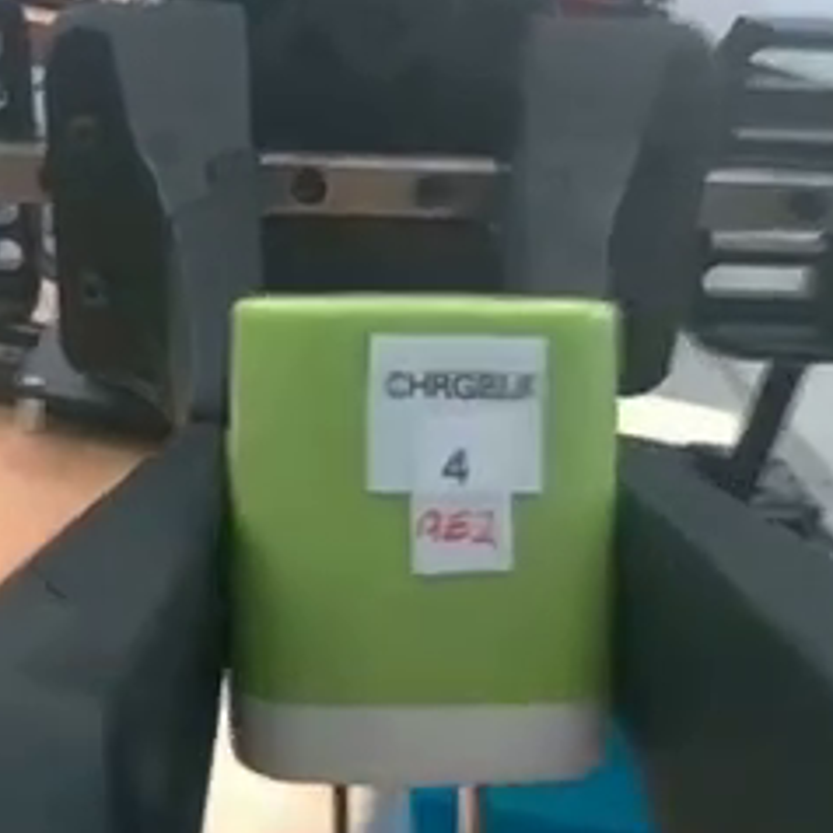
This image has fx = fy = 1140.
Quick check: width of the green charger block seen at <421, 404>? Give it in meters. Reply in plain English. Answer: Measured across, the green charger block seen at <421, 404> comes to 0.030 meters.
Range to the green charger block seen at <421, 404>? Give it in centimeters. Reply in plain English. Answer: From the viewpoint of this photo, the green charger block seen at <421, 404> is 9.1 centimeters away.
